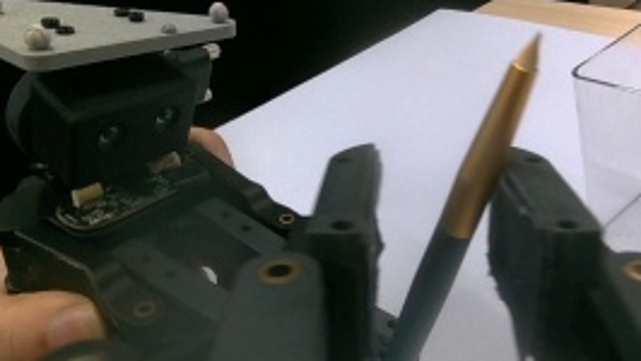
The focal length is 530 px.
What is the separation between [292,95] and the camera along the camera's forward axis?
1.824 ft

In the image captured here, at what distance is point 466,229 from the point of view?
0.080 m

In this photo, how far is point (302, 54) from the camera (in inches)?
54.29

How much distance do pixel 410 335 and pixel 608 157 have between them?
15.4 cm

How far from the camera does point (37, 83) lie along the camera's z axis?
15.1 centimetres

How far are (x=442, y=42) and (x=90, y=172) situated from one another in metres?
0.441

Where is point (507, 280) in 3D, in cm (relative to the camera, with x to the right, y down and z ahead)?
(3.2, 1.7, 8.6)

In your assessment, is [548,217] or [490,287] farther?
[490,287]

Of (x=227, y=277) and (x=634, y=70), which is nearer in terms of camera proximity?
(x=227, y=277)

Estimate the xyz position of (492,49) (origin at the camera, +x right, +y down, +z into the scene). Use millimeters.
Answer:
(165, -125, 479)

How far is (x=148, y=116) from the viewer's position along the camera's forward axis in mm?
167

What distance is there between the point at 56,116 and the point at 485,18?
0.492 metres

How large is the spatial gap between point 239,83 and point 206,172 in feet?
3.867

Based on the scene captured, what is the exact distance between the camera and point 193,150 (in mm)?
202

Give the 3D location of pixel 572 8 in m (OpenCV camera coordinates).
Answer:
(0.279, -0.191, 0.542)

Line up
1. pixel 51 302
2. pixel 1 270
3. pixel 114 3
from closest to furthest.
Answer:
pixel 51 302 → pixel 1 270 → pixel 114 3

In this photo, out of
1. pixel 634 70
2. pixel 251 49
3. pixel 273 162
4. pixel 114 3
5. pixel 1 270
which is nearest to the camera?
pixel 1 270

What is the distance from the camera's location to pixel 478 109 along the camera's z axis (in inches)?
15.84

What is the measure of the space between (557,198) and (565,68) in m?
0.383

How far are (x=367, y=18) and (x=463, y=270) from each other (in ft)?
4.102

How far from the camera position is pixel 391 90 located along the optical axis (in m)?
0.484

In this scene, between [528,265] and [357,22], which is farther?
[357,22]

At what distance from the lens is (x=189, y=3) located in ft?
4.055
